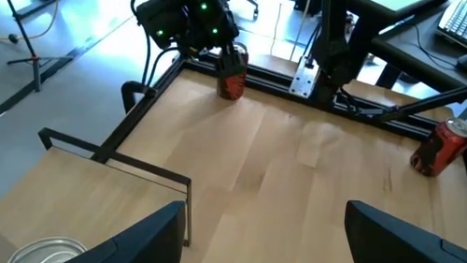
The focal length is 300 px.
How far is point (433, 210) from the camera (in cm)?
59.4
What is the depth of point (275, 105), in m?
0.74
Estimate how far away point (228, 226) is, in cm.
51.9
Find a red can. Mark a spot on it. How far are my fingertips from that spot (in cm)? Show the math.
Where the fingertips would meet: pixel (262, 213), depth ≈ 11.0 cm
Red can: pixel (446, 143), depth ≈ 58.1 cm
Ahead = object depth - fingertip depth = 58.1 - 11.0 = 47.1 cm
Right of the fingertips ≈ 40.2 cm
Down from the fingertips ≈ -5.2 cm
Distance = √(ahead² + right² + down²) = √(47.1² + 40.2² + (-5.2)²) = 62.1 cm
